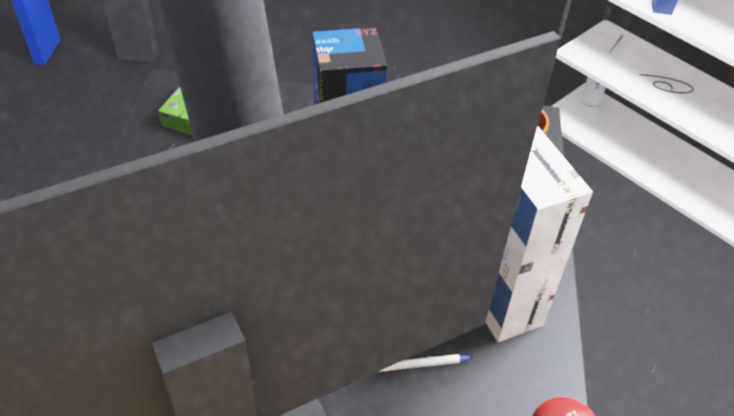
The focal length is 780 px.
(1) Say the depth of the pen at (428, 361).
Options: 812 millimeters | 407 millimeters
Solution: 812 millimeters
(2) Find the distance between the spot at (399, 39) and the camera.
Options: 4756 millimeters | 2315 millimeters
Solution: 2315 millimeters
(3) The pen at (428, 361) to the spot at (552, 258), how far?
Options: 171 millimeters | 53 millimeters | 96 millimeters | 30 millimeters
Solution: 171 millimeters
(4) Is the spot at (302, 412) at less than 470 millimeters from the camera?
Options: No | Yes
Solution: No
